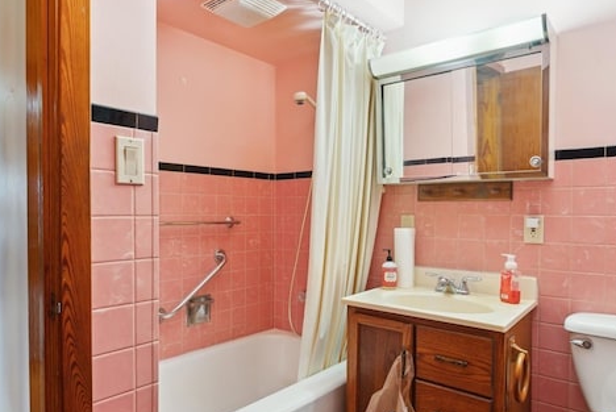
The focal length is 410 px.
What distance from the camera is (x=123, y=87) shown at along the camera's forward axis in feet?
3.51

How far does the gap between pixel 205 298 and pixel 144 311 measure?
3.81 ft

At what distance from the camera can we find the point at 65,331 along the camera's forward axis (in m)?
0.96

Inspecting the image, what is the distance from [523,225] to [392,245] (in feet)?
2.05

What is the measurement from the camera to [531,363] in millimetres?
1718

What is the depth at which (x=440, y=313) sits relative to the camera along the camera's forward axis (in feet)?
4.91

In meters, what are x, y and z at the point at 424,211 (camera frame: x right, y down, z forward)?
(0.58, 0.03, 2.04)

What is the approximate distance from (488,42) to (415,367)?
1.34 meters

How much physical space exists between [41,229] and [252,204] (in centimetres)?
159

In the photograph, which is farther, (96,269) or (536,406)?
(536,406)

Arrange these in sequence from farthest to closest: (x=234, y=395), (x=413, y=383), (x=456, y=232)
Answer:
(x=234, y=395) > (x=456, y=232) > (x=413, y=383)

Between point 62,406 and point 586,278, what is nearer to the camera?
point 62,406

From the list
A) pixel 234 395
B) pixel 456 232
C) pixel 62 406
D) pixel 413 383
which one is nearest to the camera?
pixel 62 406

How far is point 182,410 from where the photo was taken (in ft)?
6.71

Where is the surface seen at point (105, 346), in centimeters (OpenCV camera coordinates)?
(-53, 37, 104)

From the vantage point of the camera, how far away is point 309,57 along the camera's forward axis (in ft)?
8.13

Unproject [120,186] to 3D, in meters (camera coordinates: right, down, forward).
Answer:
(-0.50, -0.05, 1.07)

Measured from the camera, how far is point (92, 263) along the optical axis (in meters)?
1.01

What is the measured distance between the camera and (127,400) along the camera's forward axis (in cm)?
109

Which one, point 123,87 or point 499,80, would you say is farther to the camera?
point 499,80

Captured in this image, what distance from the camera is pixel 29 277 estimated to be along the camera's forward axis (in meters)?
1.06

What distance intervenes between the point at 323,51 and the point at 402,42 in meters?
0.52

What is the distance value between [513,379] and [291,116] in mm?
1836
